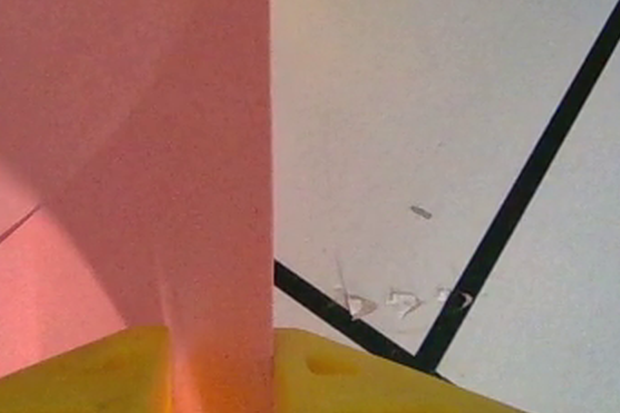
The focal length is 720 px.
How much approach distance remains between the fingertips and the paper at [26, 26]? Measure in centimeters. 4.3
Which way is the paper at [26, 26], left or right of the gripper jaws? left
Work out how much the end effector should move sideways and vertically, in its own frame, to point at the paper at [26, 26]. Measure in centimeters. left: 3.1, up: 3.1
